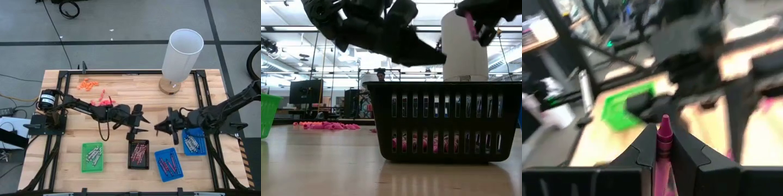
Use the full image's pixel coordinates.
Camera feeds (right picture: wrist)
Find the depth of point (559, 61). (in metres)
I'd estimate 2.697 m.
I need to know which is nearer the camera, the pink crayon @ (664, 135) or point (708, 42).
The pink crayon @ (664, 135) is nearer the lens.
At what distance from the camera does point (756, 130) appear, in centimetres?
34.4 cm or so.
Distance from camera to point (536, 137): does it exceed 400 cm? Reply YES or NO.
NO
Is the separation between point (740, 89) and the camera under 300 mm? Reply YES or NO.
YES
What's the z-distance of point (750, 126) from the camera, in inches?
14.0 in or so.
